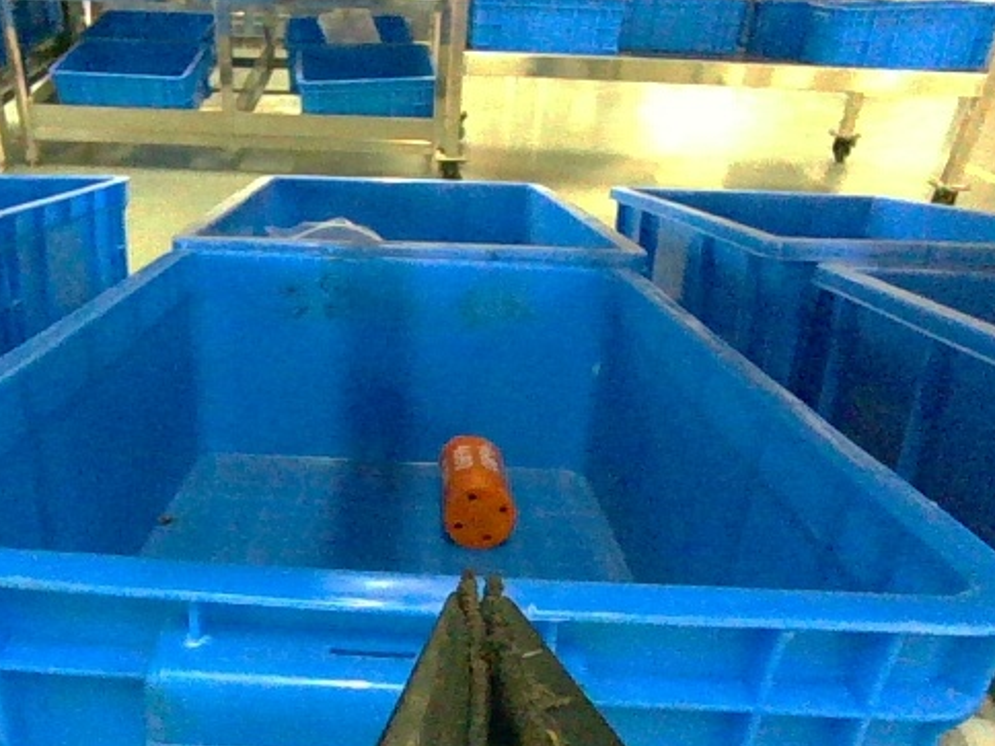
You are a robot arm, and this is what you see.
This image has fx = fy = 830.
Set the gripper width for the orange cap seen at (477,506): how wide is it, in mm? 38 millimetres
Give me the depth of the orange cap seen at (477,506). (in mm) 501 millimetres
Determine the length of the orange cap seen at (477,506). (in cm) 7.3 centimetres
